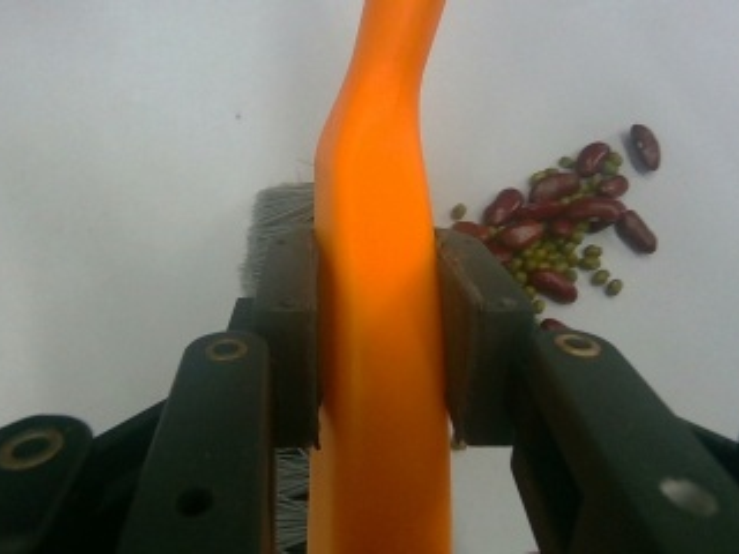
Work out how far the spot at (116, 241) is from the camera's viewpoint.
15.7 cm
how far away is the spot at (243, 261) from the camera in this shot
15.7 cm
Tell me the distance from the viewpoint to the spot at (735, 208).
17.0 cm
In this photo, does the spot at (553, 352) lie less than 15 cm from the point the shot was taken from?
yes
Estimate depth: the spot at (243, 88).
17.7 cm
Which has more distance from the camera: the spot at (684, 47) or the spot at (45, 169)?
the spot at (684, 47)
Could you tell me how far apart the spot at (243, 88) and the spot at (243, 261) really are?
6.6 cm
